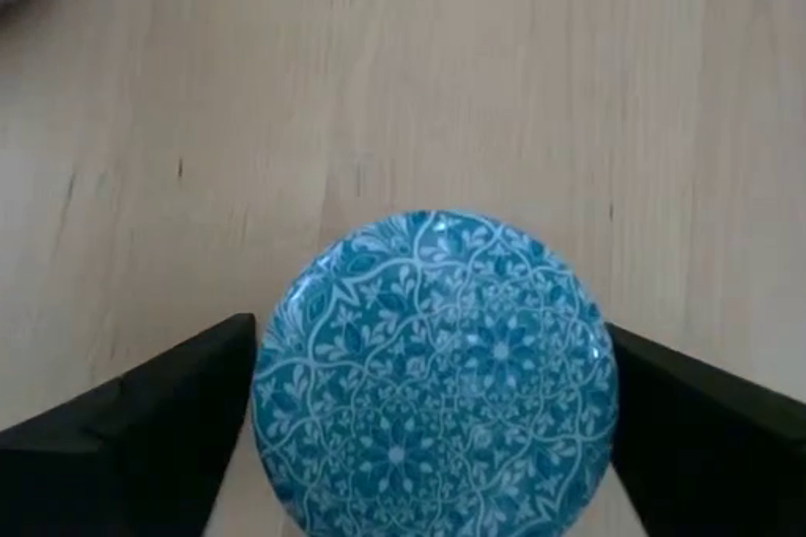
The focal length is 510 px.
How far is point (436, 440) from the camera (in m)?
0.08
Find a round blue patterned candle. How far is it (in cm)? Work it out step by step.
Position in the image: (435, 381)
Edges: (255, 374), (616, 374)
Size in pixels = 616 - 255 = 361 px
Real size ~ 5.9 cm
Depth = focal length * real size / size in pixels = 510 * 5.9 / 361 = 8.3 cm
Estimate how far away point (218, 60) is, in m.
0.12
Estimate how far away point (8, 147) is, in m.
0.12
